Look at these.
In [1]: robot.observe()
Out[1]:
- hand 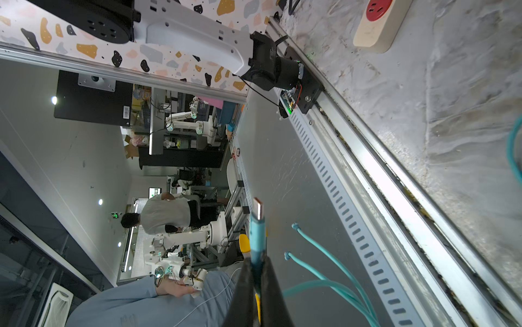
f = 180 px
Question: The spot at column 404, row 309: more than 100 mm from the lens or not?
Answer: yes

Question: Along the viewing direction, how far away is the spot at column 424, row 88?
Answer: 222 mm

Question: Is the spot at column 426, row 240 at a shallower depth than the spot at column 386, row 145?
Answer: yes

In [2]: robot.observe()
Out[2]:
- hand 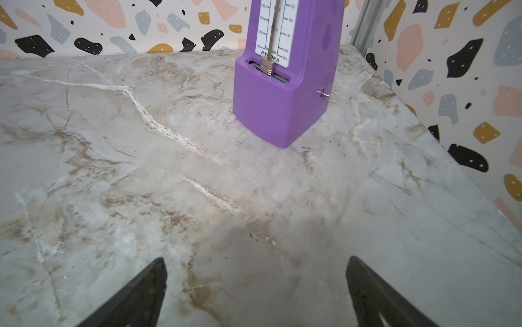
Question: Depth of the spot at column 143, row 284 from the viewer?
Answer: 76 mm

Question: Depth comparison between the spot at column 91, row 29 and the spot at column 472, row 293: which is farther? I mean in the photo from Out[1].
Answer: the spot at column 91, row 29

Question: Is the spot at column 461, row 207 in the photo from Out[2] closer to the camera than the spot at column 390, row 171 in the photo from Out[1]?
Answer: yes

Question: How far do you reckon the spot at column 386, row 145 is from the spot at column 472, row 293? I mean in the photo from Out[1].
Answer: 166 mm

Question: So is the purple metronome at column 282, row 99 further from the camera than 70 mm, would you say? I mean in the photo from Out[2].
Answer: yes

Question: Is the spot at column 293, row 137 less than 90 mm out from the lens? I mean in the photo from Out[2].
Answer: no

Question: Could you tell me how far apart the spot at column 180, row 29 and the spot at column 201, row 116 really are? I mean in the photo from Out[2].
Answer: 237 mm

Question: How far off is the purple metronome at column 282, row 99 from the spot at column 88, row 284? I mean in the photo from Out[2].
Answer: 207 mm

